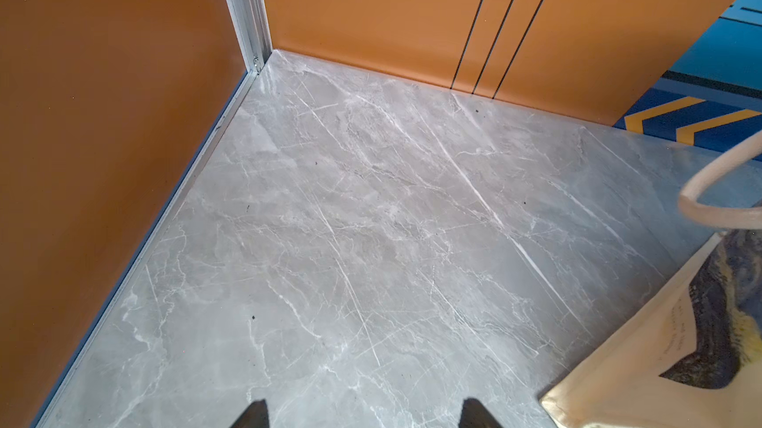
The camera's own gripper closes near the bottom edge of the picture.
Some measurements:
### Forward distance along the gripper's axis, fingertips to the canvas bag at (x=716, y=373)? In centimeters, please. Tell me briefly.
Close to 8.2 centimetres.

### How far do the fingertips need to slide left or right to match up with the canvas bag at (x=716, y=373)? In centimeters, please. Tell me briefly.
About 23.8 centimetres to the right, I think.

